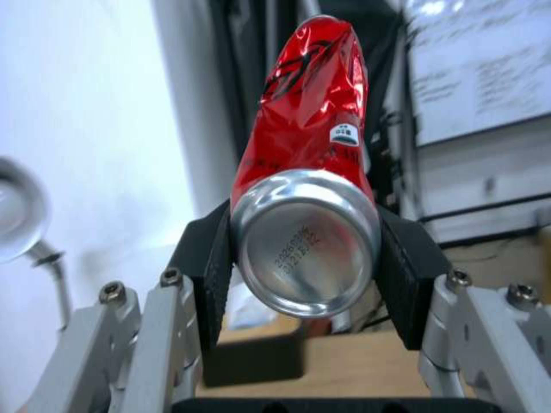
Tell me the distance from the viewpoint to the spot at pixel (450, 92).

~202 cm

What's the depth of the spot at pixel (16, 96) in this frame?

~69 cm

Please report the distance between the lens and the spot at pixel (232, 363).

~56 cm

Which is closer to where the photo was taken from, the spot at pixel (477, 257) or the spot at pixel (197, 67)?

The spot at pixel (197, 67)

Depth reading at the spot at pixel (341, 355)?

~58 cm

